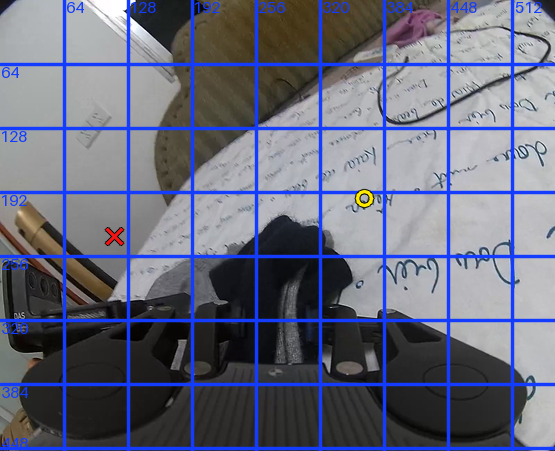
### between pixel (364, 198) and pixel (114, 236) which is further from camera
pixel (114, 236)

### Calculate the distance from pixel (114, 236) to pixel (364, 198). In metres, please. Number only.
1.137

